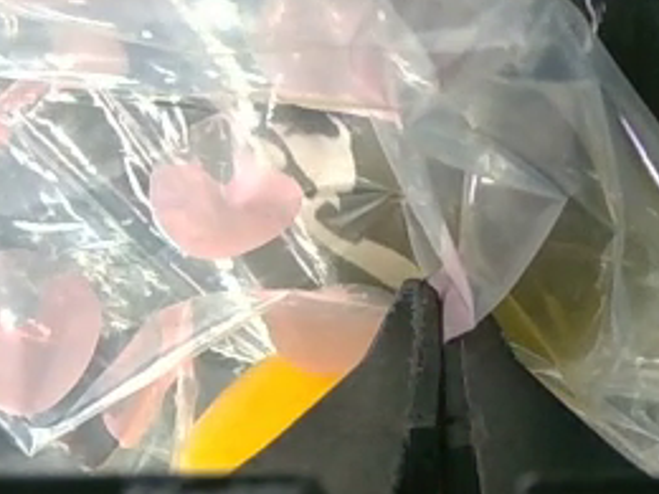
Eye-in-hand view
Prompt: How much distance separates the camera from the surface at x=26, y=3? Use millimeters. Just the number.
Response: 159

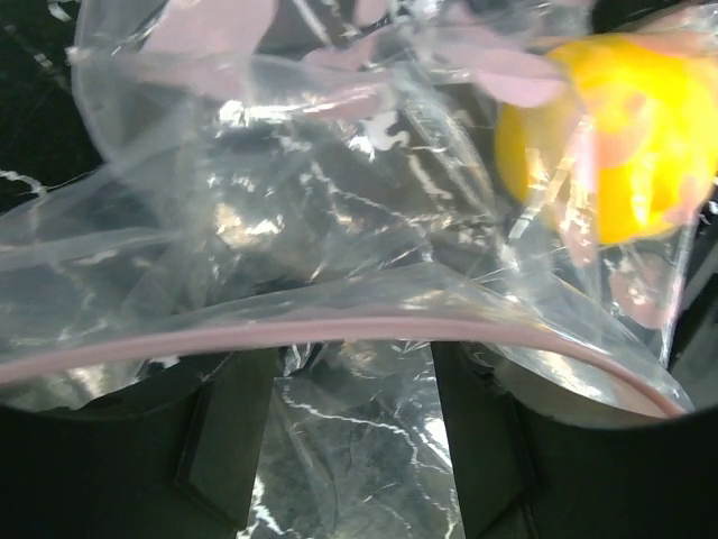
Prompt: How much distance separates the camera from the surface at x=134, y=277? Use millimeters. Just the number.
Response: 146

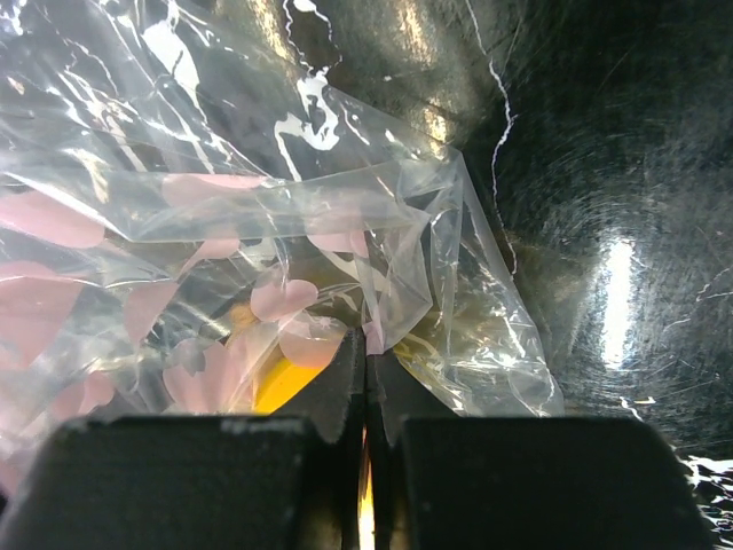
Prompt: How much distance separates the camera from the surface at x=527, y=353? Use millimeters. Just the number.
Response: 152

